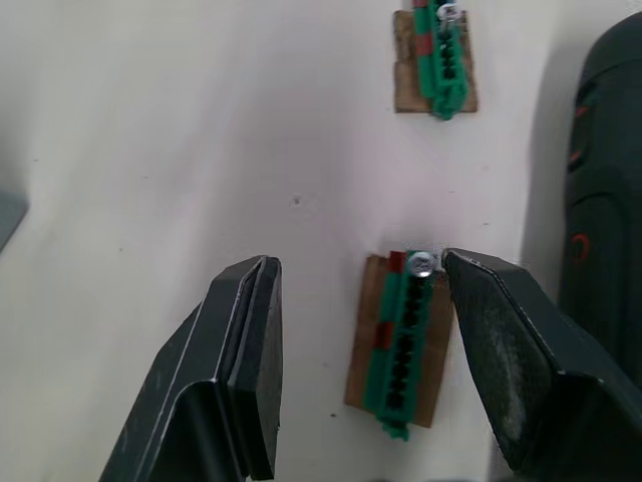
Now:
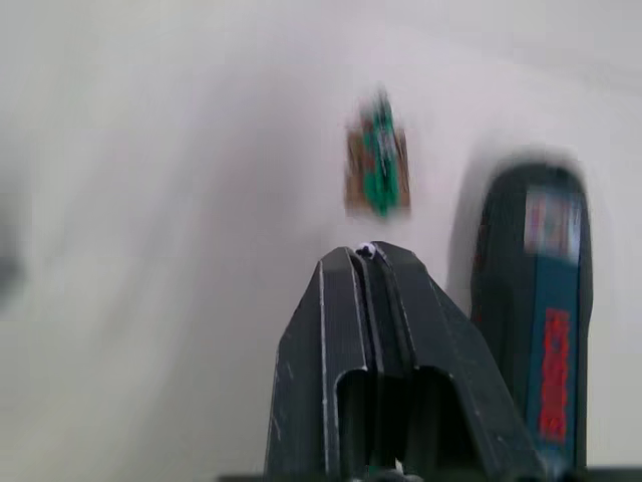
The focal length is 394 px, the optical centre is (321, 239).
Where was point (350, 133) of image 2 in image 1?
[397, 19]
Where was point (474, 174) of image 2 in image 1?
[560, 57]
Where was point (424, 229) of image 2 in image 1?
[496, 131]
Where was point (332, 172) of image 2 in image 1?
[377, 69]
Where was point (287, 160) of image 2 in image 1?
[320, 59]
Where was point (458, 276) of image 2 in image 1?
[543, 187]
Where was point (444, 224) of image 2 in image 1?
[522, 123]
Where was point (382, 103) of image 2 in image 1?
out of view
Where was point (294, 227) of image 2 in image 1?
[334, 139]
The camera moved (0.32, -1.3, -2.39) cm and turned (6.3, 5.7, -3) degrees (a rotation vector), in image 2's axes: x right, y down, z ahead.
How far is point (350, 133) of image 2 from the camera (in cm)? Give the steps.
Same point in image 1: (397, 19)
Lens distortion: small
Corrected for the turn = (397, 19) rotated by (-6.3, -5.7, 3) degrees = (364, 78)
Parallax in y = 78 - 133 = -55 px
Pixels from centre = 78 - 239 = -161 px
Depth = (focal length · move down - pixels from centre · move ahead) / parallax = (394 · (-1.3) - (-161) · (-2.39)) / (-55) = (-512.2 - 384.79) / (-55) = -896.99 / (-55) = 16.3 cm
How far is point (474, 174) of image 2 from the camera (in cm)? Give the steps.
Same point in image 1: (560, 57)
Lens distortion: small
Corrected for the turn = (560, 57) rotated by (-6.3, -5.7, 3) degrees = (508, 125)
Parallax in y = 125 - 174 = -49 px
Pixels from centre = 125 - 239 = -114 px
Depth = (focal length · move down - pixels from centre · move ahead) / parallax = (394 · (-1.3) - (-114) · (-2.39)) / (-49) = (-512.2 - 272.46) / (-49) = -784.66 / (-49) = 16.0 cm
